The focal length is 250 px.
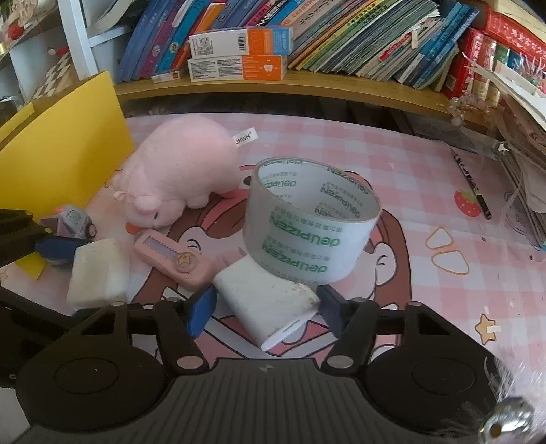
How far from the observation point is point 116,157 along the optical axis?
0.27 metres

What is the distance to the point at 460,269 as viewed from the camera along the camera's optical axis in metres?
0.16

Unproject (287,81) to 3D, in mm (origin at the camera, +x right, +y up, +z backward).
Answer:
(32, 206, -317)

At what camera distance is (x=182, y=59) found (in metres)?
0.34

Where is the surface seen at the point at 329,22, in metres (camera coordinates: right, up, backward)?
(0.096, 0.299, -0.274)

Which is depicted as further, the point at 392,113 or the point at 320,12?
the point at 392,113

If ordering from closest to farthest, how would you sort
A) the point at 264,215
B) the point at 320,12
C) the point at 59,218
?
the point at 264,215 < the point at 59,218 < the point at 320,12

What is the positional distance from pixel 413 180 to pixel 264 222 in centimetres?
18.8

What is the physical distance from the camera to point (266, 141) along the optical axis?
0.28 meters

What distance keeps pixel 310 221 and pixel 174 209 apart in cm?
11.4

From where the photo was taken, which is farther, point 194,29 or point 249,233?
point 194,29

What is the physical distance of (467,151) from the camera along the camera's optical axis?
0.872 ft

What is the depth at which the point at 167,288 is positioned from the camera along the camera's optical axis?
17.0 cm

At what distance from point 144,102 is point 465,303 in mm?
565

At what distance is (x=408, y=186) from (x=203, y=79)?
0.32 m

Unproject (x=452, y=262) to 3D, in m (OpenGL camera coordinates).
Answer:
(0.156, -0.029, -0.167)

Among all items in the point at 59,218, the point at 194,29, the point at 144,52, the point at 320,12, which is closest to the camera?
the point at 59,218

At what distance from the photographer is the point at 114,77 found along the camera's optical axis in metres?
0.40

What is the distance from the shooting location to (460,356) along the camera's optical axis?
4.5 cm

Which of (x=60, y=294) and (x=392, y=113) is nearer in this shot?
(x=60, y=294)

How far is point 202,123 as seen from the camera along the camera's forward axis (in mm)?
183

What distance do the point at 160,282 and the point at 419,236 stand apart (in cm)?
20.9

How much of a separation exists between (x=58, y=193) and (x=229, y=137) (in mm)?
183
